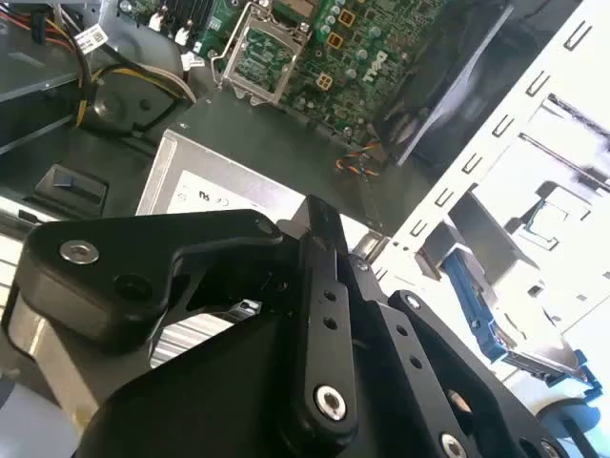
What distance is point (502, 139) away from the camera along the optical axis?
0.605 ft

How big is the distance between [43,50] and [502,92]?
1.043ft

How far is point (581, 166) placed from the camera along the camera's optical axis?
0.363 metres

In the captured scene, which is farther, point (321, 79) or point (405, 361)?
point (321, 79)

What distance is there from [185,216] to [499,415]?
87 mm

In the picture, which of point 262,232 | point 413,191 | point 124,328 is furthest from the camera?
point 413,191

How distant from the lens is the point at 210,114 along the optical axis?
0.247 metres

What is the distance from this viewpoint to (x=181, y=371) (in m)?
0.064

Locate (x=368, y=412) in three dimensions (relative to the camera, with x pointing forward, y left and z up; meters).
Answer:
(0.072, -0.012, -0.035)

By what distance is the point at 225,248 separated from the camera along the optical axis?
96 mm

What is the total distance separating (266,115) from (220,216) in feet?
0.711

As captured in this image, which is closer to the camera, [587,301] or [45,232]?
[45,232]

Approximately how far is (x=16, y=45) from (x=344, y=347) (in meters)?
0.329

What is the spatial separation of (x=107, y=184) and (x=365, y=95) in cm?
21.9

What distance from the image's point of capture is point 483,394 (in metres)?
0.086

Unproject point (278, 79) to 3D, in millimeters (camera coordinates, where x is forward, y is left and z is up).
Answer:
(321, 22, 127)

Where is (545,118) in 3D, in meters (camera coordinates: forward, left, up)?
(0.338, -0.219, 0.099)

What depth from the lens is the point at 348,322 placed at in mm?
85

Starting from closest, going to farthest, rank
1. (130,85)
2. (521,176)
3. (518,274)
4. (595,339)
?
(518,274) → (130,85) → (521,176) → (595,339)

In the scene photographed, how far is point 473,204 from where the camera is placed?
1.135 ft

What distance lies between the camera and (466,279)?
0.346 metres

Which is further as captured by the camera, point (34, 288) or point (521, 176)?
point (521, 176)

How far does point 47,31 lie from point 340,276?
0.316 m
